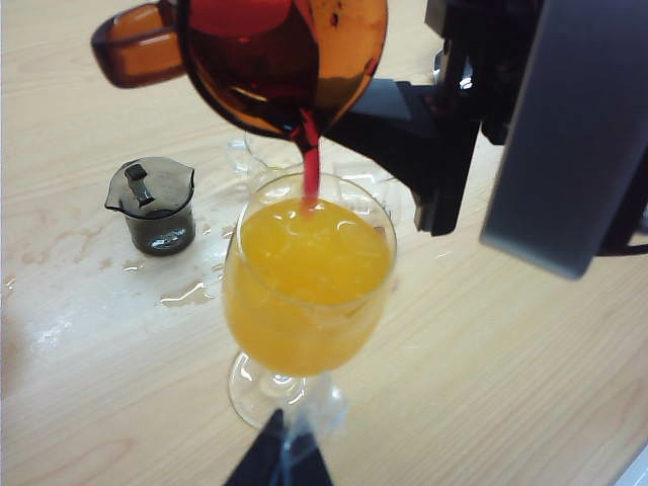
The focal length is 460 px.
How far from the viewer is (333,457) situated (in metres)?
0.325

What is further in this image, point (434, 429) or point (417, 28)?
point (417, 28)

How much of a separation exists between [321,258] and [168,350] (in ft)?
0.692

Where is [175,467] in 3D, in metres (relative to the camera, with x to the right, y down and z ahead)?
(-0.104, 0.147, 0.305)

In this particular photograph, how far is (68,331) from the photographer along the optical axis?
1.111 ft

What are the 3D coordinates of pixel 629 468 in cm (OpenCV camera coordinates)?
(23.2, 17.5, 35.8)

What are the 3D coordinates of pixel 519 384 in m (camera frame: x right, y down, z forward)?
(0.154, 0.115, 0.380)

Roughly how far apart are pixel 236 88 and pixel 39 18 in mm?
517

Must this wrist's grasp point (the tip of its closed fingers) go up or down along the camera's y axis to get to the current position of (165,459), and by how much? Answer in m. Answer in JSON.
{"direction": "down", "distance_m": 0.105}

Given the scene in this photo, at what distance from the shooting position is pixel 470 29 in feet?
0.480

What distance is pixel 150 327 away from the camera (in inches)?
13.81

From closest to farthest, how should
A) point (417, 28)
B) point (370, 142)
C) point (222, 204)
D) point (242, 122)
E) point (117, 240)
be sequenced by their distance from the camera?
point (242, 122) < point (370, 142) < point (117, 240) < point (222, 204) < point (417, 28)

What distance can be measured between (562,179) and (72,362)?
34.6cm

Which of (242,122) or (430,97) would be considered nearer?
(242,122)

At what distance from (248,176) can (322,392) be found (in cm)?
21.6

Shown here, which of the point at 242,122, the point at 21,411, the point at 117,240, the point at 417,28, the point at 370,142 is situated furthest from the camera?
the point at 417,28

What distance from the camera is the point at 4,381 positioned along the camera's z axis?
31.4 cm

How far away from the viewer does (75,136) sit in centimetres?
43.4

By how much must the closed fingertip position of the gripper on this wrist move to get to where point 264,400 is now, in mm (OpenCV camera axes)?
(-40, 76, 242)

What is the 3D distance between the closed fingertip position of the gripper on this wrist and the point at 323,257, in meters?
0.097

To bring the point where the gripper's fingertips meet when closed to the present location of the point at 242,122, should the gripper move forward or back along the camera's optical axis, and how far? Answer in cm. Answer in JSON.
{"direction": "forward", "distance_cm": 4.3}

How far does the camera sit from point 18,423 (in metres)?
0.302

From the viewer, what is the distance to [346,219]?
19.7cm

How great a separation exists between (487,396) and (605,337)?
0.138 metres

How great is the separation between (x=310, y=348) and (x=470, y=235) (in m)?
0.312

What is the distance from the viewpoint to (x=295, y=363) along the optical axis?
194 mm

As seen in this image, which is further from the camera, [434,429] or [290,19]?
[434,429]
